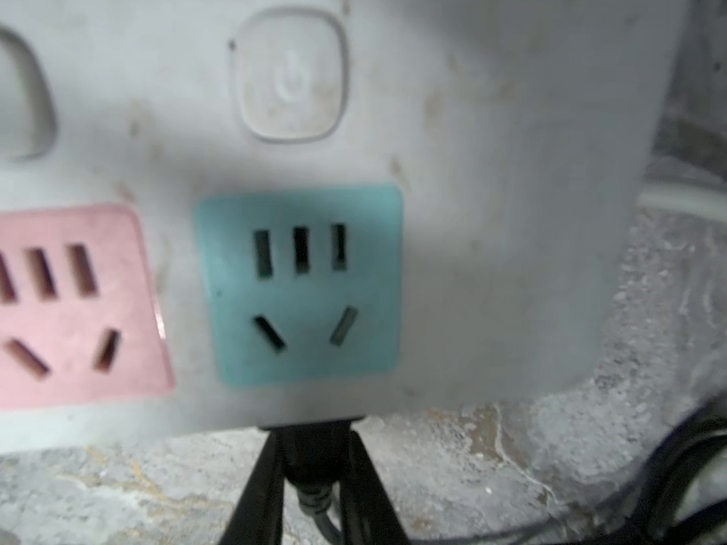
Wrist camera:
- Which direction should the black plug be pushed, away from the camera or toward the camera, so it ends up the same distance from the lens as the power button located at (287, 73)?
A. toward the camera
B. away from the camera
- A
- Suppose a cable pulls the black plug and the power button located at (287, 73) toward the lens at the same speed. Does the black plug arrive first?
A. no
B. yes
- A
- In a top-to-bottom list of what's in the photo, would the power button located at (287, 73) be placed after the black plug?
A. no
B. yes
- A
